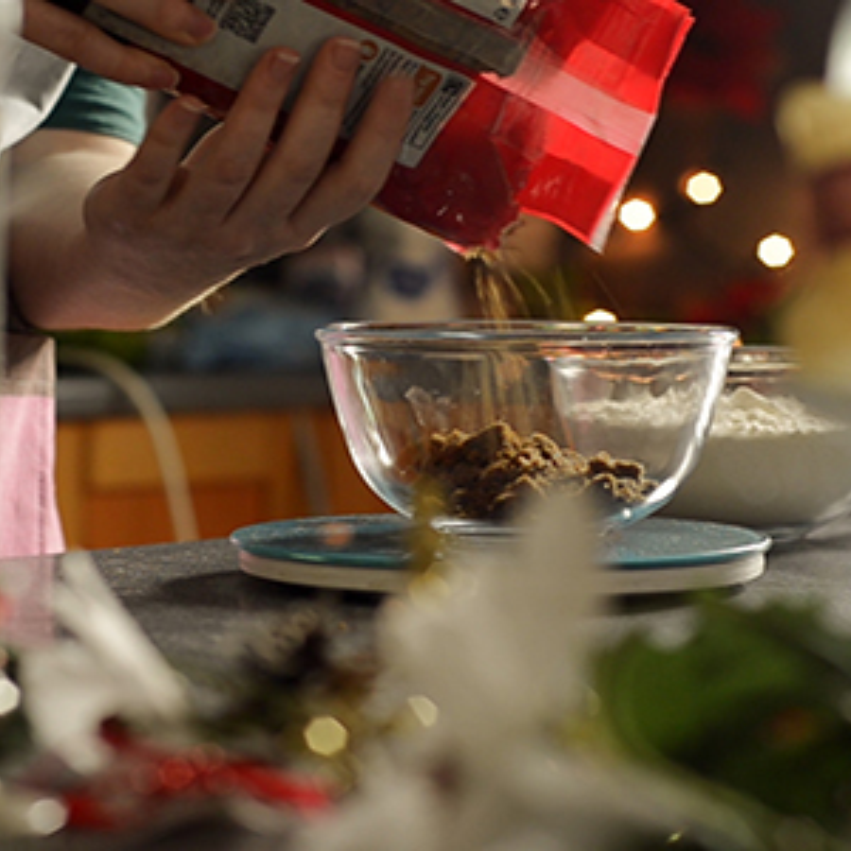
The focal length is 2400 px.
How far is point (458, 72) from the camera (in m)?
1.114
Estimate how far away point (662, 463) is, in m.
1.100
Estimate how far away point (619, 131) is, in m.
1.159
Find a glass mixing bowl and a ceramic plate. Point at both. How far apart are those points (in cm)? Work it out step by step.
Glass mixing bowl: at (523, 412), depth ≈ 109.4 cm
Ceramic plate: at (390, 554), depth ≈ 102.3 cm
Difference across the image ≈ 8.8 cm
Depth difference = 109.4 - 102.3 = 7.1 cm
Distance = √(difference across the image² + depth difference²) = √(8.8² + 7.1²) = 11.3 cm
